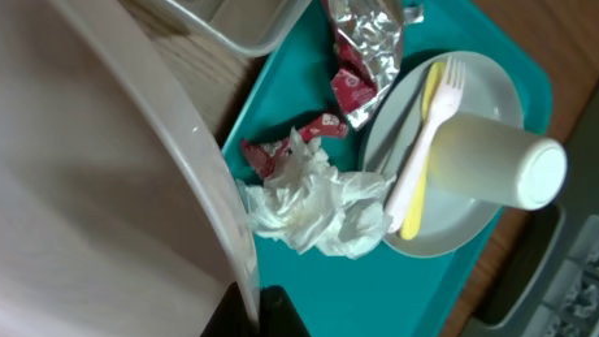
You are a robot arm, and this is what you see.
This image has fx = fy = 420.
The spot at [458, 82] is at a depth of 36.2 centimetres.
The 3D distance between the spot at [529, 316] and the spot at [209, 86] comes to 40.2 centimetres.
The front-to-back separation from the spot at [307, 242] back to the spot at [529, 316] is 16.1 centimetres.
In this image, the depth of the spot at [209, 86] is roughly 29.1 centimetres.
Looking through the camera, the spot at [356, 48] is about 27.8 centimetres away.
